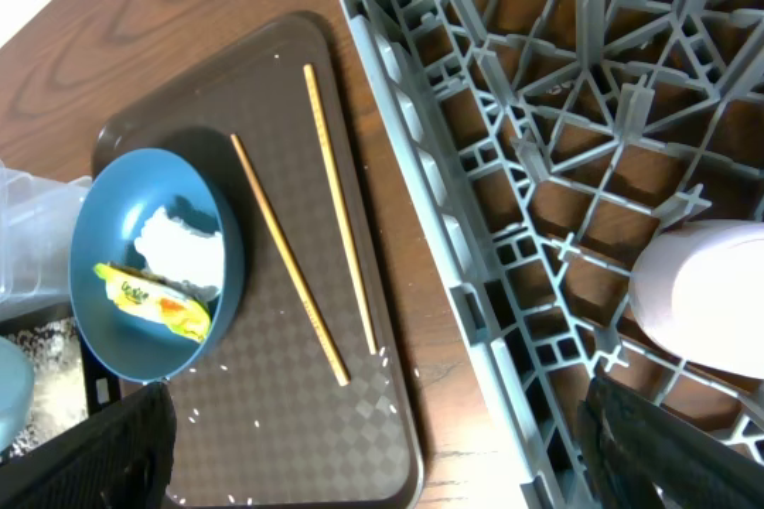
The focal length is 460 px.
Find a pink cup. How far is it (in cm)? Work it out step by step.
Position in the image: (749, 304)
Endpoints: (727, 221), (727, 371)
Span in pixels = 371 - 221 = 150 px
Physical span ≈ 5.7 cm
Depth = focal length * physical span / span in pixels = 460 * 5.7 / 150 = 17.5 cm
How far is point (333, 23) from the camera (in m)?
0.372
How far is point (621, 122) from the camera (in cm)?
25.1
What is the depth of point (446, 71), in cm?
31.4
